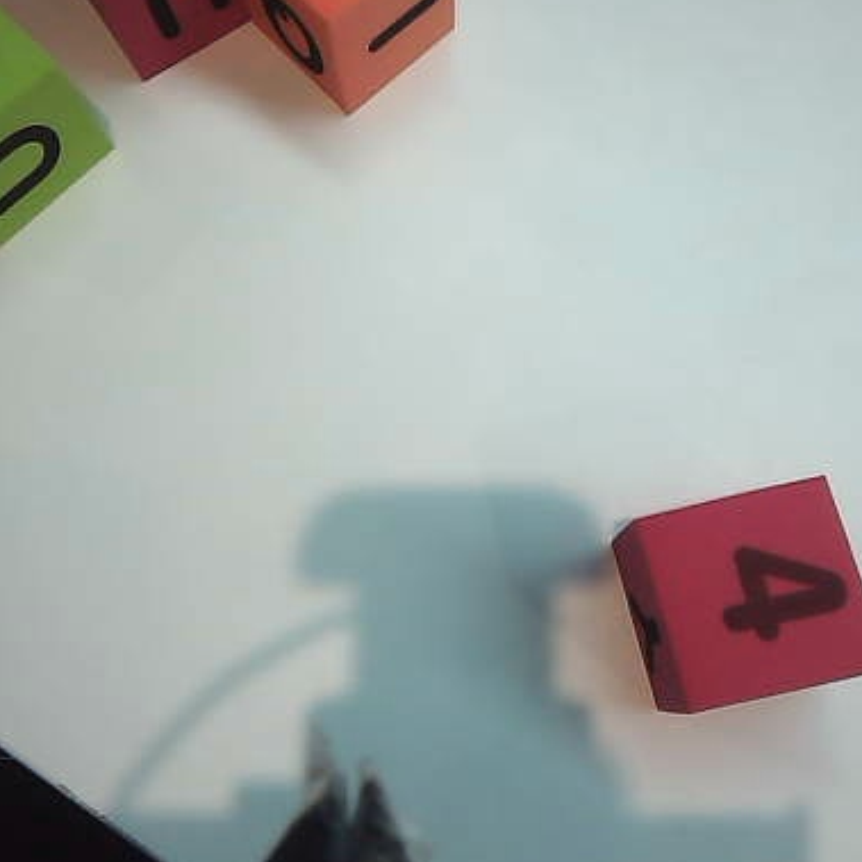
Q: Would pushing the red cube at <742, 585> to the right, as seen from the camera, move it toward the lime-green block at <39, 144>?
A: no
Q: Suppose the red cube at <742, 585> is moved to where the lime-green block at <39, 144> now sits. Which way does it go in the image, left or right?
A: left
